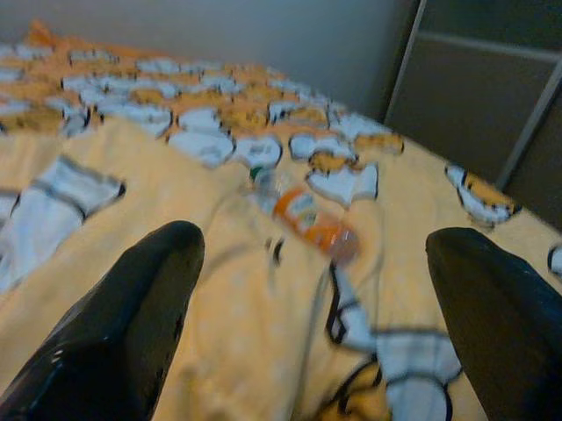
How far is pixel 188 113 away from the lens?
0.72 metres

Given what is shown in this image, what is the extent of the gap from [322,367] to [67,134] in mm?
506

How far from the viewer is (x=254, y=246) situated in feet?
0.98

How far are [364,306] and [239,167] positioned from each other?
27.6 centimetres

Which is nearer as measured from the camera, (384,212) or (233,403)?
(233,403)

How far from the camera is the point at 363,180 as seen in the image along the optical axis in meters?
0.55

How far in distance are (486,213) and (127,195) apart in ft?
1.66

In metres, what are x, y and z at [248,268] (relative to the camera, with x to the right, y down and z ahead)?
(-0.028, 0.047, 0.284)

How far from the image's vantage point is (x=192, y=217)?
309mm

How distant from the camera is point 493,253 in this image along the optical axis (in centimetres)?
8.2

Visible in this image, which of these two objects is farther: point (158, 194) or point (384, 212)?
point (384, 212)

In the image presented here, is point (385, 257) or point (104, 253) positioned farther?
point (385, 257)

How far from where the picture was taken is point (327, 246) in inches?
14.28

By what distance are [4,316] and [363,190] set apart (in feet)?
1.41

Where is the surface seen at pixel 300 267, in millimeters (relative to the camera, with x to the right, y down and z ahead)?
(14, 48, 295)

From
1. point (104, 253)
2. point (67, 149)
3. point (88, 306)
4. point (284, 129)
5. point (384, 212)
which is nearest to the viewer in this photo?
point (88, 306)

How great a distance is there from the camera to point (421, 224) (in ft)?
1.57

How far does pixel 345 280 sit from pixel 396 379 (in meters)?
0.10

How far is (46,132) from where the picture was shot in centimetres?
52.8

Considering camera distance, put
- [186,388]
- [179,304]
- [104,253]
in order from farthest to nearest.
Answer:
1. [104,253]
2. [186,388]
3. [179,304]

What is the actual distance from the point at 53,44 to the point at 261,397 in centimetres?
121.8

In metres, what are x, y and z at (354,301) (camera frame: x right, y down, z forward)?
(0.059, 0.076, 0.296)

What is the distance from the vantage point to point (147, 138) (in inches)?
17.58
